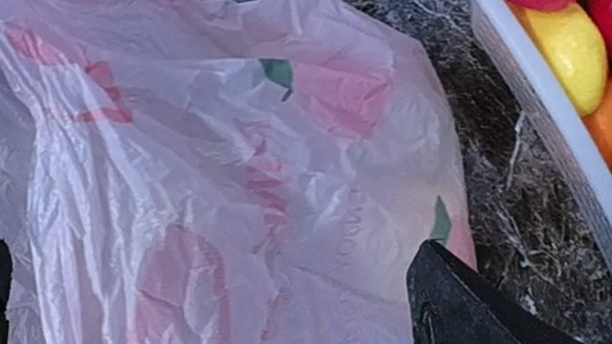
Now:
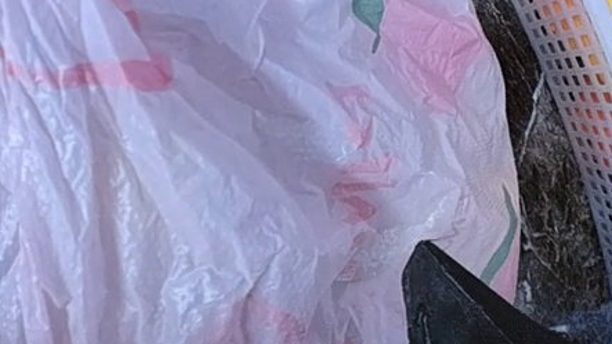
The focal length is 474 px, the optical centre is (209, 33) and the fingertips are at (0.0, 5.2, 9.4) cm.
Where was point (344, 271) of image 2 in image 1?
[267, 242]
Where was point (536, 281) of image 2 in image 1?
[539, 295]
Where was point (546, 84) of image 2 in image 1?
[526, 116]
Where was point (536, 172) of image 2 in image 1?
[526, 194]
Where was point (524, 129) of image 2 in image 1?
[509, 158]
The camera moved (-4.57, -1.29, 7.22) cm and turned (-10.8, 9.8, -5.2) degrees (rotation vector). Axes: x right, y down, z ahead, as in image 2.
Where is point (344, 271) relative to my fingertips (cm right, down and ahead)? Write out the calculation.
Same point in image 1: (267, 242)
Lens distortion: significant, but it mostly cancels in the depth
Without the rotation = (267, 242) rotated by (10.8, -9.8, 5.2) degrees = (170, 142)
Shift in x = 170 − 344 = -174 px
Pixels from centre = 170 − 209 = -39 px
Depth = (focal length × move right − pixels from centre × move ahead) ÷ shift = (474 × (-4.57) − (-39) × 7.22) ÷ (-174) = (-2166.18 − (-281.58)) ÷ (-174) = -1884.6 ÷ (-174) = 10.8 cm
Right of the camera ≈ 3.5 cm
Down from the camera ≈ 6.1 cm
From the fingertips = (right, down, depth) − fingertips = (3.5, 6.1, 10.8) − (0.0, 5.2, 9.4) = (3.5, 0.9, 1.4) cm
Would the fingertips close on that exact spot? maybe
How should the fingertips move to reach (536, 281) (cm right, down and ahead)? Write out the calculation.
Same point in image 1: (539, 295)
Lens distortion: too large to triangulate
Depth ≈ 22.2 cm
Right of the camera ≈ 20.7 cm
Down from the camera ≈ 15.7 cm
From the fingertips = (right, down, depth) − fingertips = (20.7, 15.7, 22.2) − (0.0, 5.2, 9.4) = (20.7, 10.5, 12.8) cm
Would the fingertips close on that exact spot? no
